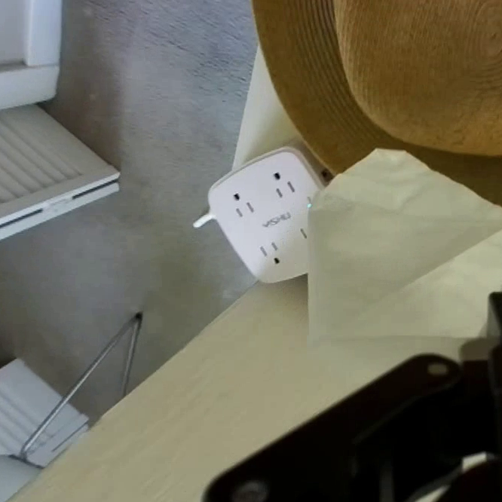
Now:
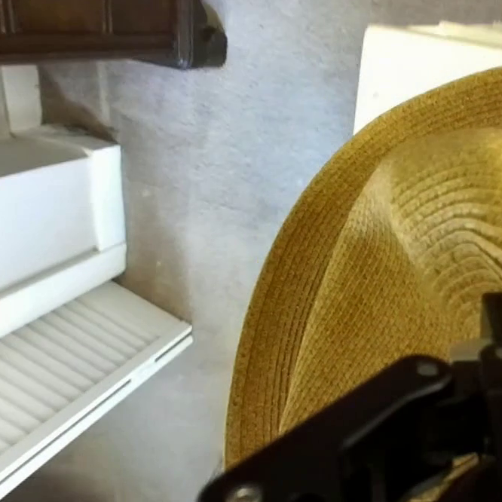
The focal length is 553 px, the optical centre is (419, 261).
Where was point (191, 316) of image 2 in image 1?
[120, 161]
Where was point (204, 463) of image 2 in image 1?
[113, 321]
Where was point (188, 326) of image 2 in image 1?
[115, 172]
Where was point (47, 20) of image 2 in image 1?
out of view
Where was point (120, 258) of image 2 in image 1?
[50, 81]
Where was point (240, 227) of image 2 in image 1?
[187, 72]
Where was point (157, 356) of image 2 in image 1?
[76, 194]
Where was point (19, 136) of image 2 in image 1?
out of view
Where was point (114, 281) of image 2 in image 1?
[40, 106]
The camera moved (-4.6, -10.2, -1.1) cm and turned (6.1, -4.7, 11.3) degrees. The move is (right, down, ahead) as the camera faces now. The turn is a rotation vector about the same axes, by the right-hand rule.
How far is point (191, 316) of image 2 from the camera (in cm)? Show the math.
Match in image 1: (120, 161)
Lens distortion: small
With the camera's turn undone = (120, 161) rotated by (-6.1, 4.7, -11.3) degrees = (171, 276)
Shift in y = 276 - 316 = -40 px
Pixels from centre = 276 - 261 = 15 px
Depth = (focal length * move down - pixels from centre * move ahead) / shift = (553 * (-10.2) - 15 * (-1.1)) / (-40) = (-5640.6 - (-16.5)) / (-40) = -5624.1 / (-40) = 140.6 cm
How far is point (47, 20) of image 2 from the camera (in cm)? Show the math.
Match in image 1: out of view, so can't triangulate
Depth ≈ 75.9 cm
